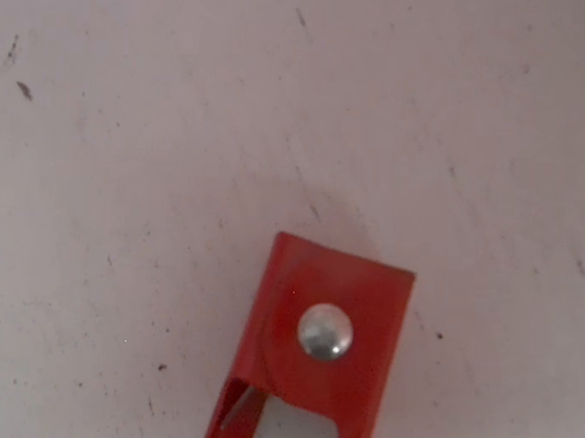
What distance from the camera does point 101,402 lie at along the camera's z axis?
0.455 ft

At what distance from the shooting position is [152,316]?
0.143 metres

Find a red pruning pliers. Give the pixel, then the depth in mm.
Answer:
(324, 344), 102 mm

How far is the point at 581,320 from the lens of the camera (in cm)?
14.5

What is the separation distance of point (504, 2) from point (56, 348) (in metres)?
0.138

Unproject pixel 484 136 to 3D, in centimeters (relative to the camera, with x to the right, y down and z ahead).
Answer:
(4.4, -1.7, 15.2)

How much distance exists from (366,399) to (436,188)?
0.063 meters

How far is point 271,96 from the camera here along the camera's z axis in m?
0.153

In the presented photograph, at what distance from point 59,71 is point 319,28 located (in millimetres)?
71

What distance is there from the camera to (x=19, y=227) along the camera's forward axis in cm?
14.6

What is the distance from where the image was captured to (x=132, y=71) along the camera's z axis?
0.504 feet

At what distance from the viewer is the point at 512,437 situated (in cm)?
14.0

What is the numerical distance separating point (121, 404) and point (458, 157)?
4.01 inches

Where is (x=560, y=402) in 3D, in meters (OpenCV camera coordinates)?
(0.060, 0.040, 0.142)

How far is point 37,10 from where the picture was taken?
0.512 feet
